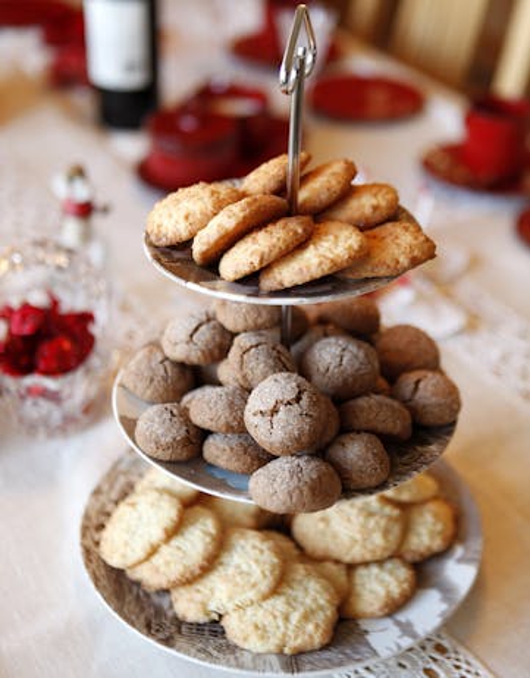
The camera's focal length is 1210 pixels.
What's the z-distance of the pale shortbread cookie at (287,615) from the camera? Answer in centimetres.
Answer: 75.6
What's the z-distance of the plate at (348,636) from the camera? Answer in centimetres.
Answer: 76.7
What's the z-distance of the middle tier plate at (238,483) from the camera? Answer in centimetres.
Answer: 73.5
